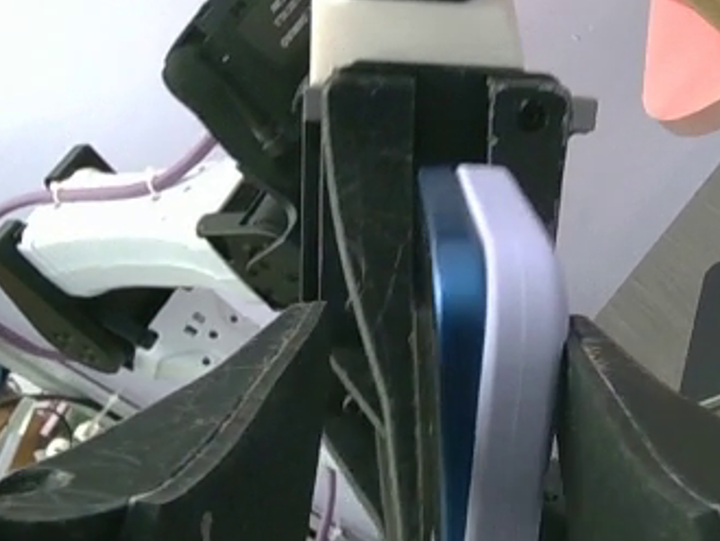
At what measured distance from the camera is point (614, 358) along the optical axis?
0.366 ft

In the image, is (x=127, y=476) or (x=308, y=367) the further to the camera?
(x=308, y=367)

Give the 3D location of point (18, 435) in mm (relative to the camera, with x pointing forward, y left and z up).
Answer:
(779, 293, -141)

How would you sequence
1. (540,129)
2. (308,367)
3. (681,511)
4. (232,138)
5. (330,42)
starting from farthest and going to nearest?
(232,138), (330,42), (540,129), (308,367), (681,511)

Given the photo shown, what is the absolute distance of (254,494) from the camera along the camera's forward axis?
87 mm

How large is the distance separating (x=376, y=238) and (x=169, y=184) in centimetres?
26.3

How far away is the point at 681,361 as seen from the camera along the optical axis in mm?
638

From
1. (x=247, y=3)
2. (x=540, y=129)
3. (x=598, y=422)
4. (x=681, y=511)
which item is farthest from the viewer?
(x=247, y=3)

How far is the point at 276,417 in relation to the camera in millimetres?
99

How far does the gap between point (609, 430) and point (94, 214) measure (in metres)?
0.42

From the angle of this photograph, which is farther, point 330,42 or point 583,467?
point 330,42

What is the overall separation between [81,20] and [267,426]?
781 mm

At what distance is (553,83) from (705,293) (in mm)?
500

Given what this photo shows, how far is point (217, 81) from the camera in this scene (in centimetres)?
29.5

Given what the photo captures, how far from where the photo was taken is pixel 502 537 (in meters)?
0.13

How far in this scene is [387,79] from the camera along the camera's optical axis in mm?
207

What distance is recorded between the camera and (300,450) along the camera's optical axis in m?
0.11

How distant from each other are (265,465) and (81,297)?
0.47 m

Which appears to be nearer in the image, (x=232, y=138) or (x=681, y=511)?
(x=681, y=511)

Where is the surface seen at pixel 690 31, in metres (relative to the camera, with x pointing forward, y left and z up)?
(0.451, -0.183, 0.132)

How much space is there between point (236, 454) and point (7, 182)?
2.754 feet

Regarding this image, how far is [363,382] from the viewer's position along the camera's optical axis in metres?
0.21

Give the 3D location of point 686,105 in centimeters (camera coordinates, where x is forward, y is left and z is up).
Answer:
(39.9, -15.9, 8.0)
